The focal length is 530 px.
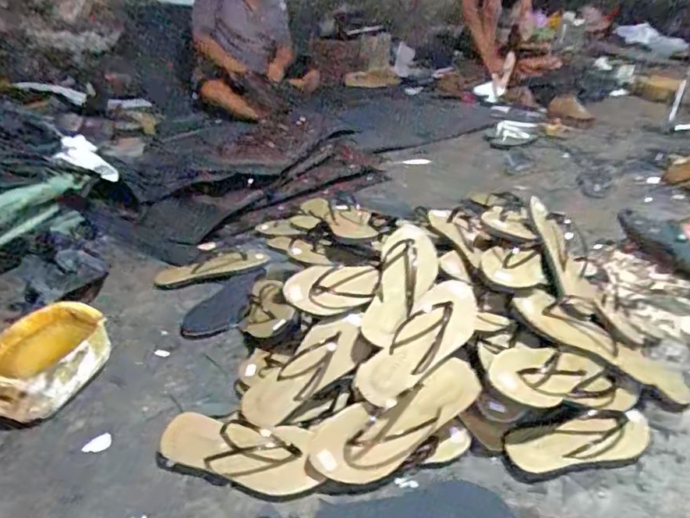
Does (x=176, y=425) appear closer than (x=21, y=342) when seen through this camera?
Yes

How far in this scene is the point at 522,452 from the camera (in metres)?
0.73

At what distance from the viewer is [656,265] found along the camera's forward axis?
3.827 ft

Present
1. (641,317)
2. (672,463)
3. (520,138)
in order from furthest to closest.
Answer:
(520,138), (641,317), (672,463)

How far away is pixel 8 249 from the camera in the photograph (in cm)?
112.7

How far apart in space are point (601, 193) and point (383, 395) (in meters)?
1.19

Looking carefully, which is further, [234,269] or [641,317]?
[234,269]

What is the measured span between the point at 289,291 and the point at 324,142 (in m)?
1.11

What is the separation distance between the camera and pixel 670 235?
1.16m

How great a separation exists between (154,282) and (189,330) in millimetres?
206

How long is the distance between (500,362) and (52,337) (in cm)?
72.7

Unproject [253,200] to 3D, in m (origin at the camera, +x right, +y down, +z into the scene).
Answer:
(-0.273, -0.175, 1.624)

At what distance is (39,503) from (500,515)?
23.16 inches

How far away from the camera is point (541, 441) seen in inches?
29.06

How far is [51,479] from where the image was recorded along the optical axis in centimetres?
74.1

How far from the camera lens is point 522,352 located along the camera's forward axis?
0.77 metres

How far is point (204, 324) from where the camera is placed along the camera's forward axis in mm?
1068

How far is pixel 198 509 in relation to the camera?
690mm

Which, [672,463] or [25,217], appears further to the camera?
[25,217]

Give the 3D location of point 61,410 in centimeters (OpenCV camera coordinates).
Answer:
(-43.4, 23.3, 84.5)

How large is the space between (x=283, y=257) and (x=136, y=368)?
1.410 ft

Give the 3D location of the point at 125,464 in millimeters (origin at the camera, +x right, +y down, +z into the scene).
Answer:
(-301, 283, 753)

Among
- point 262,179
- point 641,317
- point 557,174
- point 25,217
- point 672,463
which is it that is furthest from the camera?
point 557,174
